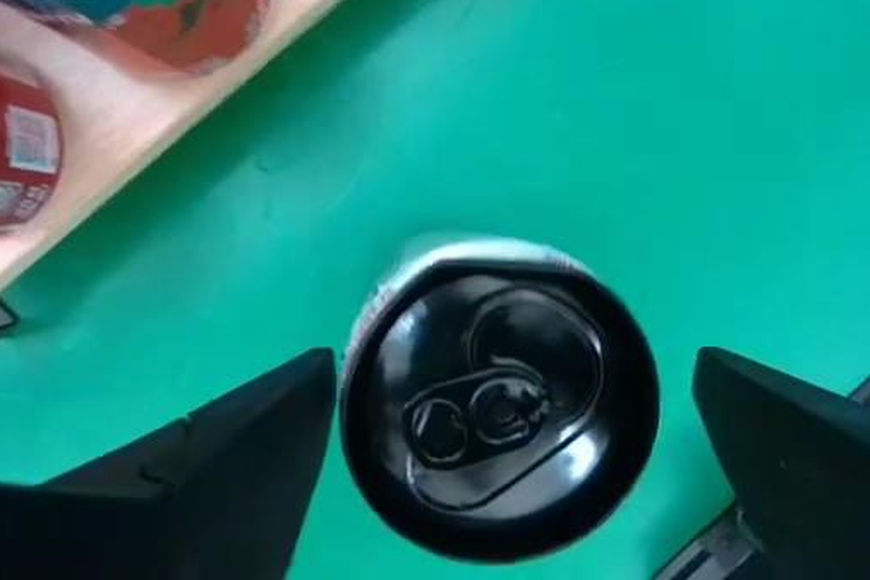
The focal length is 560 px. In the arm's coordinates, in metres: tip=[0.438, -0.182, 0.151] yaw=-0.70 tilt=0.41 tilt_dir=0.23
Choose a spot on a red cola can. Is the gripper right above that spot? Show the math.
Red cola can: pixel (16, 136)
Spot straight below the gripper: (516, 373)
Gap right in the image ≈ -0.121 m
Gap up in the image ≈ 0.056 m
Image right, in the arm's axes = (cos(yaw), sin(yaw)) = (cos(-0.70), sin(-0.70)) = (0.765, -0.644)
Image up, in the arm's axes = (-sin(yaw), cos(yaw)) = (0.644, 0.765)
Move = gap right × image right + gap up × image up = -0.121 × (0.765, -0.644) + 0.056 × (0.644, 0.765) = (-0.057, 0.121) m
Target = tip + move = (0.438, -0.182) + (-0.057, 0.121) = (0.381, -0.061) m
Distance to move = √((-0.057)² + 0.121²) = 0.134 m
Lined up (within 0.02 m)? 0.134 ≥ 0.02, so no
